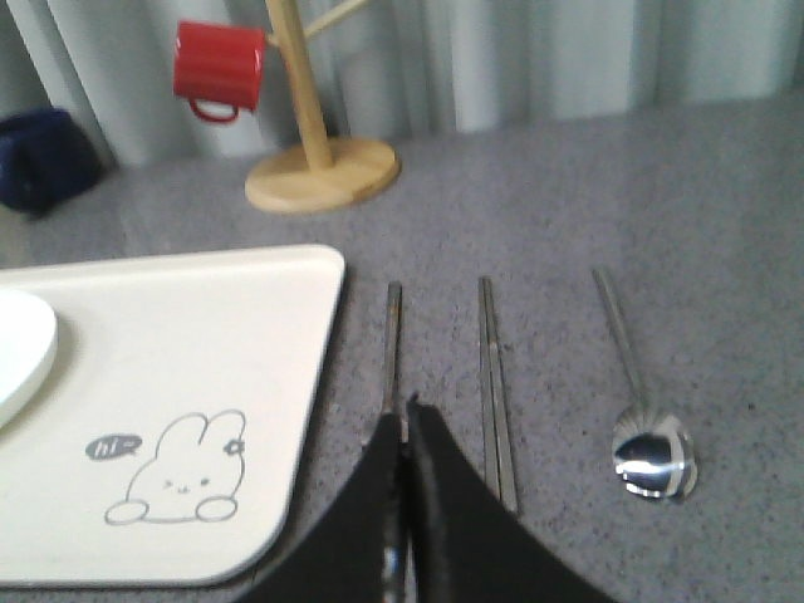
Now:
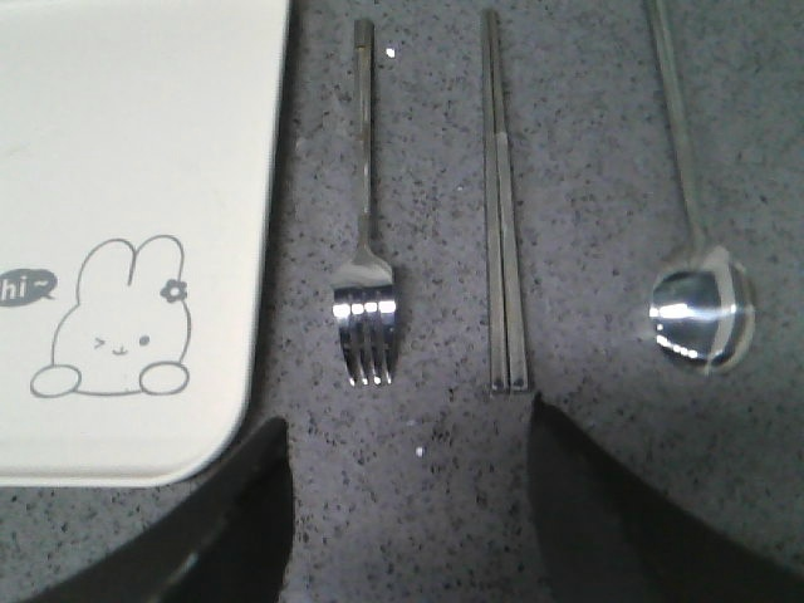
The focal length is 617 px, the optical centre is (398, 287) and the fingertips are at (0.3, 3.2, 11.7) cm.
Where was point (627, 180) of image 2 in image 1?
[589, 373]
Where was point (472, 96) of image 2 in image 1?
[472, 324]
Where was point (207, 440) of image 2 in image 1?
[247, 550]
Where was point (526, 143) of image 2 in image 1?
[512, 351]
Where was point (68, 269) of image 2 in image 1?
[152, 434]
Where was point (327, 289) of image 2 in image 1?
[356, 445]
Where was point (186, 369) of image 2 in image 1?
[235, 502]
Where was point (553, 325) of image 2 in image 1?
[537, 470]
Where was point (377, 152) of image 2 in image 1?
[400, 357]
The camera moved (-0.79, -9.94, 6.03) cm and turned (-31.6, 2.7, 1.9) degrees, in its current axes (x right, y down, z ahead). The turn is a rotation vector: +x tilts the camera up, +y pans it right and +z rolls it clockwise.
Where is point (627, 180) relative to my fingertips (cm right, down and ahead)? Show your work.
In image 1: (589, 373)
Lens distortion: small
With the camera's turn undone = (589, 373) rotated by (31.6, -2.7, -1.9) degrees = (568, 11)
Shift in y = 11 - 180 = -169 px
Pixels from centre = 11 - 287 = -276 px
Depth = (focal length × move down - pixels from centre × move ahead) / shift = (617 × (-9.94) - (-276) × 6.03) / (-169) = (-6132.98 - (-1664.28)) / (-169) = -4468.7 / (-169) = 26.4 cm
Right of the camera = (x - centre x) × depth / focal length = (627 - 398) × 26.4 / 617 = 9.8 cm
Down from the camera = (y - centre y) × depth / focal length = (180 - 287) × 26.4 / 617 = -4.6 cm
Offset = (right, down, depth) - fingertips = (9.8, -4.6, 26.4) - (0.3, 3.2, 11.7) = (9.5, -7.8, 14.7) cm
Between the fingers? no
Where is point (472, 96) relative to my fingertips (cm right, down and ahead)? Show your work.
In image 1: (472, 324)
Lens distortion: small
With the camera's turn undone = (472, 324) rotated by (31.6, -2.7, -1.9) degrees = (445, -45)
Shift in y = -45 - 96 = -141 px
Pixels from centre = -45 - 287 = -332 px
Depth = (focal length × move down - pixels from centre × move ahead) / shift = (617 × (-9.94) - (-332) × 6.03) / (-141) = (-6132.98 - (-2001.96)) / (-141) = -4131.02 / (-141) = 29.3 cm
Right of the camera = (x - centre x) × depth / focal length = (472 - 398) × 29.3 / 617 = 3.5 cm
Down from the camera = (y - centre y) × depth / focal length = (96 - 287) × 29.3 / 617 = -9.1 cm
Offset = (right, down, depth) - fingertips = (3.5, -9.1, 29.3) - (0.3, 3.2, 11.7) = (3.2, -12.3, 17.6) cm
Between the fingers? no
